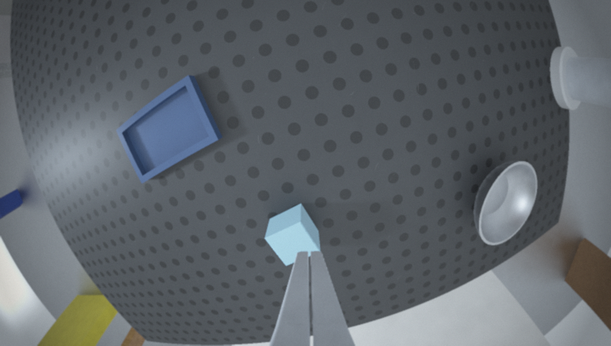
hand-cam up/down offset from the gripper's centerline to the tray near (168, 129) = Up: 5 cm.
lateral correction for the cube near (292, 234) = Left.
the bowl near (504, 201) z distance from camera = 22 cm.
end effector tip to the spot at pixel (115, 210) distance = 26 cm.
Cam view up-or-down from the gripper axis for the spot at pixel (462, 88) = Up.
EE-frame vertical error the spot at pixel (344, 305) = Down: 17 cm.
